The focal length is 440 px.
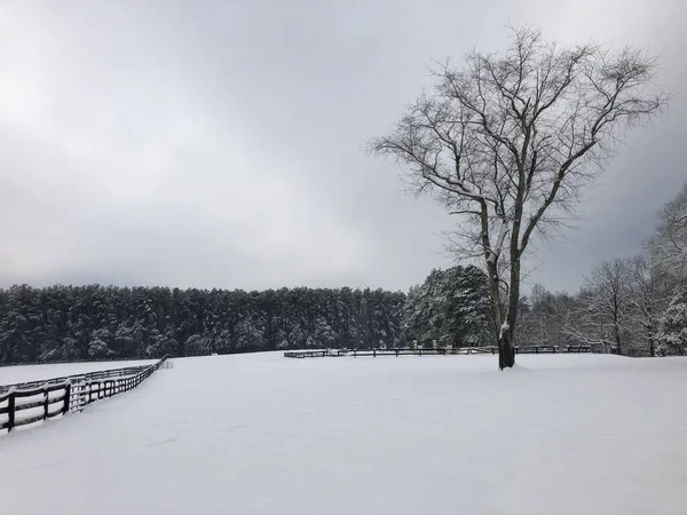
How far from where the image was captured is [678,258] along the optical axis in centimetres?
2747

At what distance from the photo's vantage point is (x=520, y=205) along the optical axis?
72.5 ft

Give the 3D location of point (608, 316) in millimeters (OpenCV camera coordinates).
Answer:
(35072, 7802, 57688)

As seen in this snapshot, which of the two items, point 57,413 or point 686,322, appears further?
point 686,322

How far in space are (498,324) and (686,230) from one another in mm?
15709

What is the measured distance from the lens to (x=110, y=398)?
20453 millimetres

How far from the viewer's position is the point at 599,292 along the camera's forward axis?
6038 centimetres

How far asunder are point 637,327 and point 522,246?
158 ft

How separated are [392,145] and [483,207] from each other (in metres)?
5.92

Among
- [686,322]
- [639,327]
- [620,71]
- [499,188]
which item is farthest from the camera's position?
[639,327]

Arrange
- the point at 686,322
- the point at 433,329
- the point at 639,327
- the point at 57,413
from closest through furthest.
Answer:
1. the point at 57,413
2. the point at 686,322
3. the point at 639,327
4. the point at 433,329

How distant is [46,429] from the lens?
1202 centimetres

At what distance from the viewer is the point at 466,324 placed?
222 feet

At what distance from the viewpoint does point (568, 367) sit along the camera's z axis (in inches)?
976

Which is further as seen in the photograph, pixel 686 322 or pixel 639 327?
pixel 639 327

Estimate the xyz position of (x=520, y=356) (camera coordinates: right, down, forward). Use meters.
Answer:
(17.50, 9.80, 43.12)

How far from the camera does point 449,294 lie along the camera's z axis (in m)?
71.3

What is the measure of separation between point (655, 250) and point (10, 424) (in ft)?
118

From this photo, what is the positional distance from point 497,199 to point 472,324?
45.8 m

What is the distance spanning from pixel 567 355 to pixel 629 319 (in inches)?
883

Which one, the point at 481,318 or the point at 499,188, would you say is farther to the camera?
the point at 481,318

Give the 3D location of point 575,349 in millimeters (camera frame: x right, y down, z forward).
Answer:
(27554, 10954, 51812)

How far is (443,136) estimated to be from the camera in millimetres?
23422
